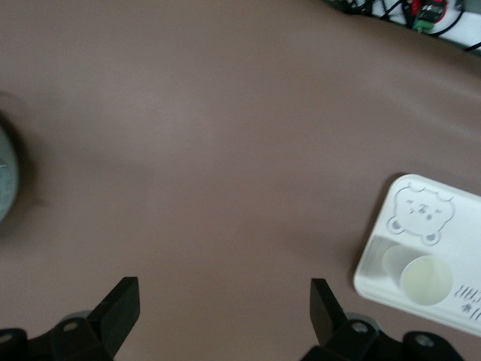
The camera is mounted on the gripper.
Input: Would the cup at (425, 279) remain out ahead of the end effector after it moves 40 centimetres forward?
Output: no
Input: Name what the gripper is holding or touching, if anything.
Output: Nothing at all
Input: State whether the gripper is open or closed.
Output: The gripper is open.
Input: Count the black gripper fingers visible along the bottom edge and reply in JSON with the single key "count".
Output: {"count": 2}
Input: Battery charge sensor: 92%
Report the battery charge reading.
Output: The battery charge is 92%.
